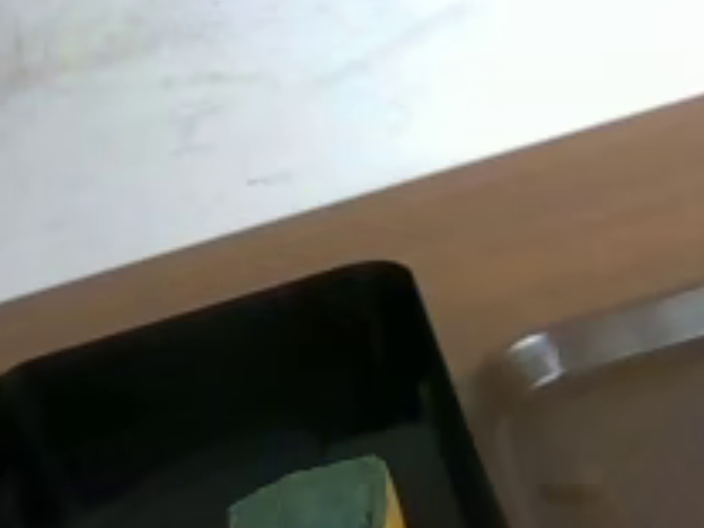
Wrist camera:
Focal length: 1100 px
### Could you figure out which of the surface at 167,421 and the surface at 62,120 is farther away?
surface at 62,120

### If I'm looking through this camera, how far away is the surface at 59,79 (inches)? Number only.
22.9

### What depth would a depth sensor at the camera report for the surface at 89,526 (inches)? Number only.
16.1

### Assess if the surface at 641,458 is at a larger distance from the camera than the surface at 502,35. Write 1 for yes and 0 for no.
0

